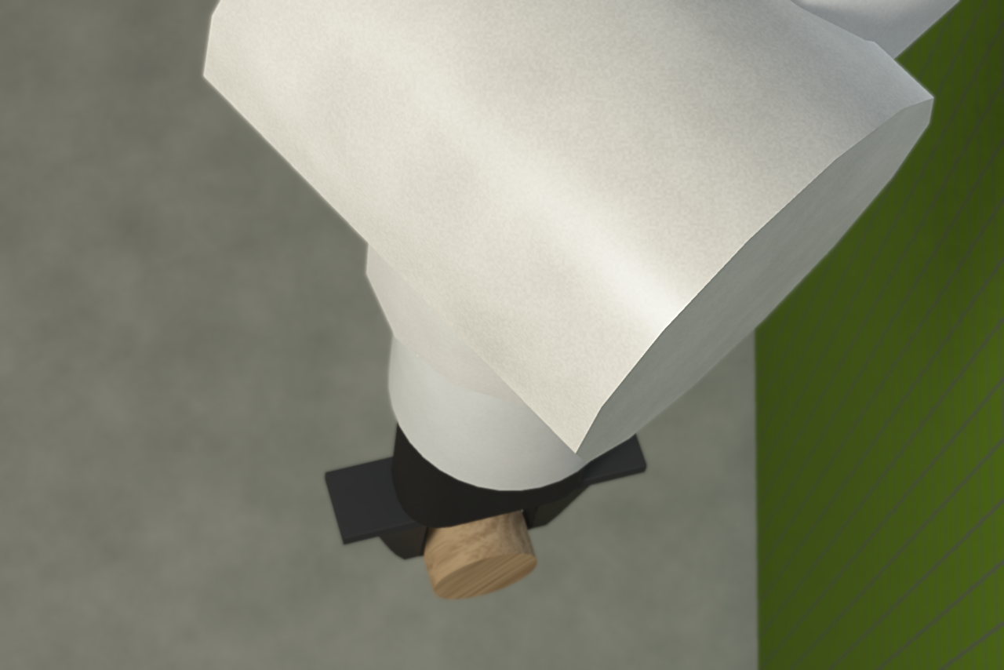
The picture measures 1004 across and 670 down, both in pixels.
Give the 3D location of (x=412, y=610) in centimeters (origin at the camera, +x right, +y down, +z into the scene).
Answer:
(-6.8, 21.1, 182.0)

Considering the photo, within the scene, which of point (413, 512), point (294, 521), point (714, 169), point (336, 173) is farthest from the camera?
point (294, 521)

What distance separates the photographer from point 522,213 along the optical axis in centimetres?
47.0

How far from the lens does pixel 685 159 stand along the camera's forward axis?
0.460 m

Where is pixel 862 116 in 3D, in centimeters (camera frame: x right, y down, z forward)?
(7.1, -4.3, 47.0)

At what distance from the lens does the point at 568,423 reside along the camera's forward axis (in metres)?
0.490

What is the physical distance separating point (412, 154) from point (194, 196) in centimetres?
145.1

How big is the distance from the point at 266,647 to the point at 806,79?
1.391 metres

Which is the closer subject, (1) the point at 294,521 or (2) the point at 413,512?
(2) the point at 413,512

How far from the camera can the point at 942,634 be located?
1116mm

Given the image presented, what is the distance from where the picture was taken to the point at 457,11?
18.54 inches

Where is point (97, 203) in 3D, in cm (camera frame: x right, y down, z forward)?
(-32.4, -10.5, 190.8)

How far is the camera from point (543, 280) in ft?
1.550

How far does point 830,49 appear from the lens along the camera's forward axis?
0.478 m

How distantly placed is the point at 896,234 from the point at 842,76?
80.2 centimetres

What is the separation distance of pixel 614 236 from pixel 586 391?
0.110ft

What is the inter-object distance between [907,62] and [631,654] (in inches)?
27.48

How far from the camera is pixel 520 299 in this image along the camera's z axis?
18.79 inches

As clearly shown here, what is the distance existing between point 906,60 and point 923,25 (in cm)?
75.2

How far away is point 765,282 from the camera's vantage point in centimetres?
51.6

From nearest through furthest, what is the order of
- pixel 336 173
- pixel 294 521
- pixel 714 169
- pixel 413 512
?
pixel 714 169
pixel 336 173
pixel 413 512
pixel 294 521

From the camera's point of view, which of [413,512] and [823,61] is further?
[413,512]
